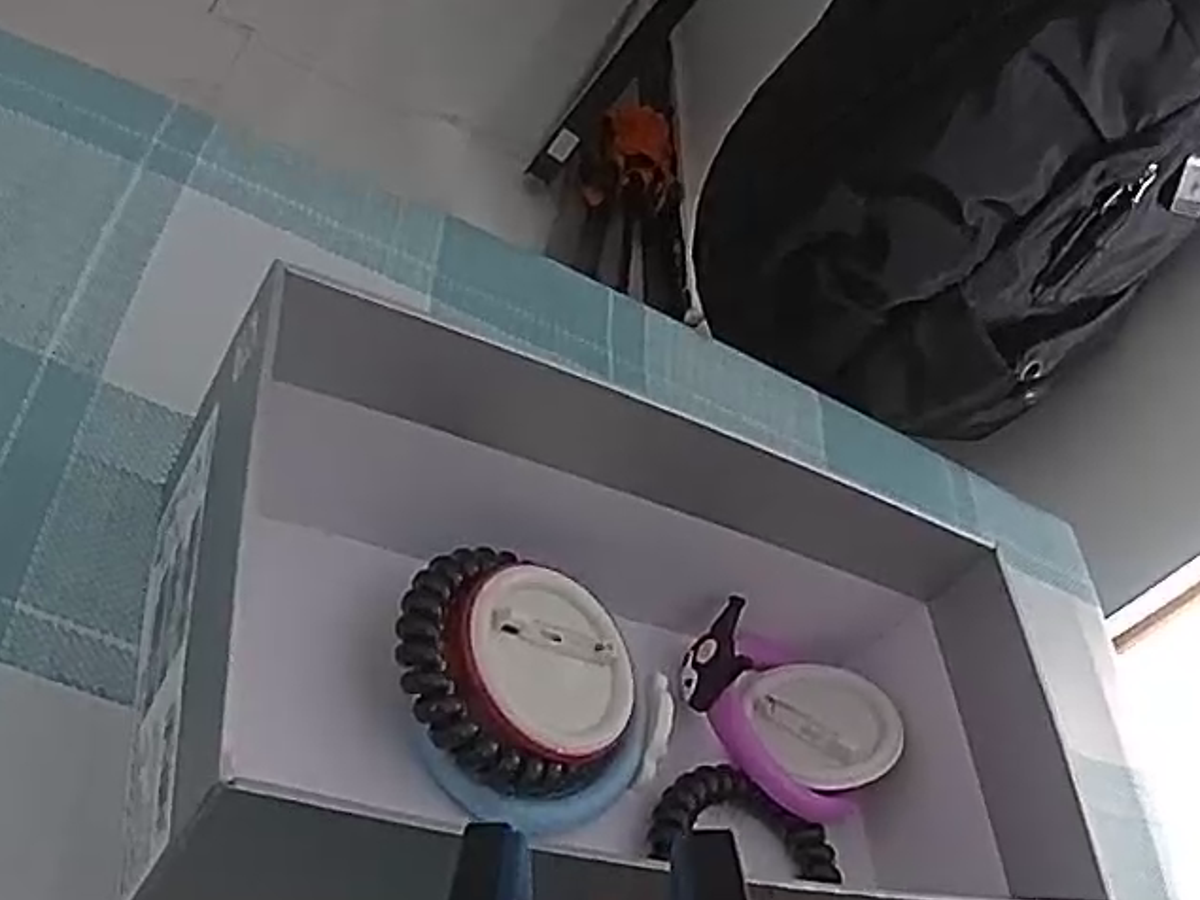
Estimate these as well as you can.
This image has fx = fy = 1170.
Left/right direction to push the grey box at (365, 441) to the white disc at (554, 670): right.
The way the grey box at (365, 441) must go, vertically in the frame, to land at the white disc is down.
